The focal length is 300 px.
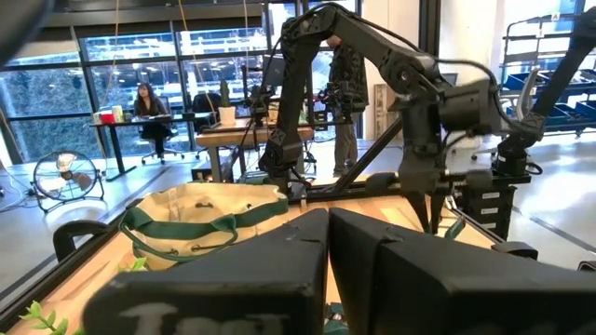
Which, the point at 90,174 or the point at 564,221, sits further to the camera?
the point at 90,174

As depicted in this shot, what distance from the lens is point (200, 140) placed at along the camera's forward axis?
6.637 feet

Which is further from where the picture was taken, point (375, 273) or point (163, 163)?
point (163, 163)

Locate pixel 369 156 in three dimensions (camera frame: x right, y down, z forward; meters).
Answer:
(0.169, -0.033, 0.739)

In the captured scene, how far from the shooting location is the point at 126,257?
55.0cm

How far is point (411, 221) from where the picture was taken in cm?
62.1

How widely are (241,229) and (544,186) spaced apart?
12.143 feet

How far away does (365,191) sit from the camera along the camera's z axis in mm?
765

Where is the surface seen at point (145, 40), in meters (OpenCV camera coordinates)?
(-2.166, -1.824, 4.195)

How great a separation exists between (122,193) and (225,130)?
7.055 feet

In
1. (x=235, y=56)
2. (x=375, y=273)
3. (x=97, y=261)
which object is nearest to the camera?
(x=375, y=273)

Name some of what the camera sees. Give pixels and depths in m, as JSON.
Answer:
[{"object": "floor fan", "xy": [68, 177], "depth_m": 3.365}]

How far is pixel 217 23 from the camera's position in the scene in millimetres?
4215

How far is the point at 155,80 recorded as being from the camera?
427.6cm

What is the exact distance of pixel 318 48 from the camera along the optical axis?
1.967 ft

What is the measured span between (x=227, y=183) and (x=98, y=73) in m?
4.896

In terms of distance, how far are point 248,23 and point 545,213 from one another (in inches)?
160.37

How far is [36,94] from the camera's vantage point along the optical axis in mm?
4241
